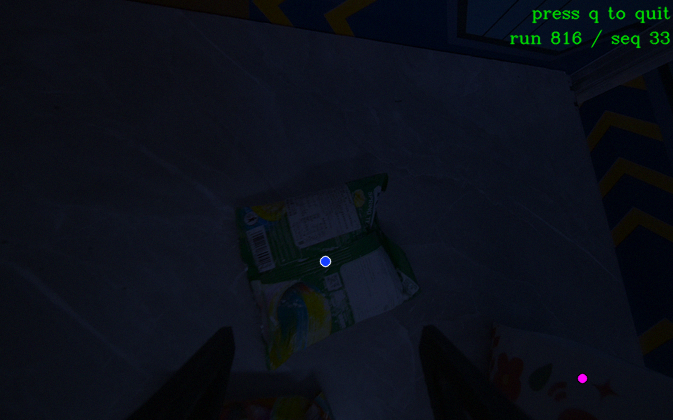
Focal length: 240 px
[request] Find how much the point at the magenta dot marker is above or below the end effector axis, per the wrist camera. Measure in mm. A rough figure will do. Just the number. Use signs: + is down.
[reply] +91
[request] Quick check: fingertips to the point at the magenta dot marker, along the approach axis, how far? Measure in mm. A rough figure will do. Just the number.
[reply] 35
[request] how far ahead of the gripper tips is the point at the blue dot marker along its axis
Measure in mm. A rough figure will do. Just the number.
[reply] 102
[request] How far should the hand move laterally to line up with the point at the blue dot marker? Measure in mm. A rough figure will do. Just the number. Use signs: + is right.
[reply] -1
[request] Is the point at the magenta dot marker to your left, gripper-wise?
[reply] no
